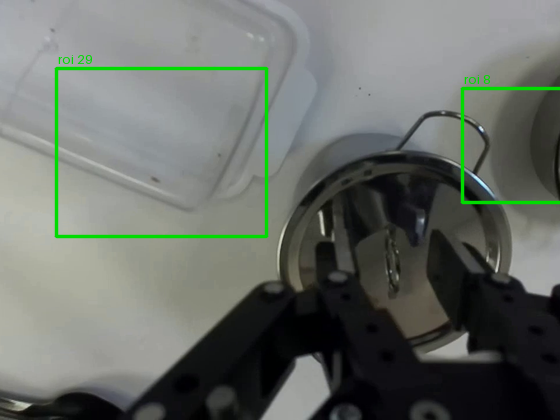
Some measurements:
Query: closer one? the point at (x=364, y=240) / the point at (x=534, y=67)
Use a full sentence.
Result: In the depth comparison of the point at (x=364, y=240) and the point at (x=534, y=67), the closer one is the point at (x=364, y=240).
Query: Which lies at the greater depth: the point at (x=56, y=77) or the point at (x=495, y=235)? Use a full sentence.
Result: For the point at (x=56, y=77) versus the point at (x=495, y=235), the deeper object is the point at (x=56, y=77).
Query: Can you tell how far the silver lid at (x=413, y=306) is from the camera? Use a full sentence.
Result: From where the picture was taken, the silver lid at (x=413, y=306) is about 18 cm away.
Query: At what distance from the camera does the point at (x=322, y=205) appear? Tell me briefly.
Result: The camera depth at the point at (x=322, y=205) is 18 cm.
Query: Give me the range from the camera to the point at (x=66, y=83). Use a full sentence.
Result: The point at (x=66, y=83) appears at a camera distance of 24 cm.
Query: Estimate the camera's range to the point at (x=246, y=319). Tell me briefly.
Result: The point at (x=246, y=319) sits 11 cm from the camera.
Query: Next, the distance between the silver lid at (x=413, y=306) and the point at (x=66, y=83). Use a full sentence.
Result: The segment joining the silver lid at (x=413, y=306) and the point at (x=66, y=83) has a length of 21 cm.
